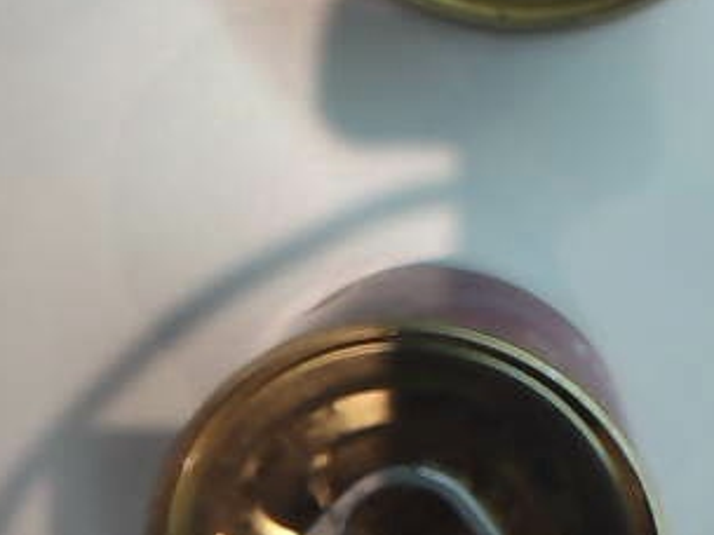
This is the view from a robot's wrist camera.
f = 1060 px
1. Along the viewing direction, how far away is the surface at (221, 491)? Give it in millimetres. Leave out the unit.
112
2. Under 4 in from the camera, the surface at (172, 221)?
Nope
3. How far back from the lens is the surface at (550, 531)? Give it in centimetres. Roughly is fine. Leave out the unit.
11
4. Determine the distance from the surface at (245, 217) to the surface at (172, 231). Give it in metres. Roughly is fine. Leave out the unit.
0.01
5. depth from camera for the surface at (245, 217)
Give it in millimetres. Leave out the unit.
146
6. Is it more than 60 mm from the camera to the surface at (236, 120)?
Yep
